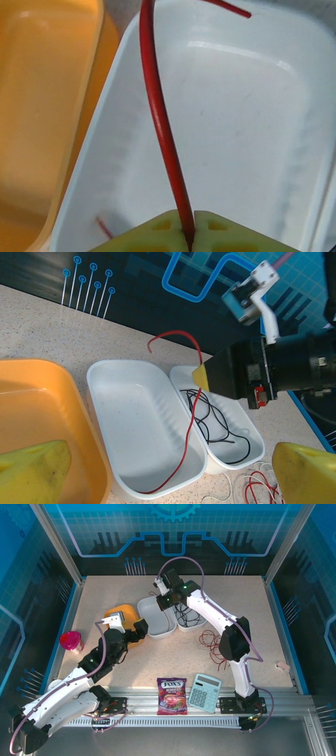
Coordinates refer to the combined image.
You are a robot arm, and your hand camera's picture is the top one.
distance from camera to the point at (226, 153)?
It's roughly 261 mm from the lens.
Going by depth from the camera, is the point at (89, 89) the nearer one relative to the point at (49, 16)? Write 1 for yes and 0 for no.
1
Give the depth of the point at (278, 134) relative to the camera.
The point at (278, 134) sits about 253 mm away.
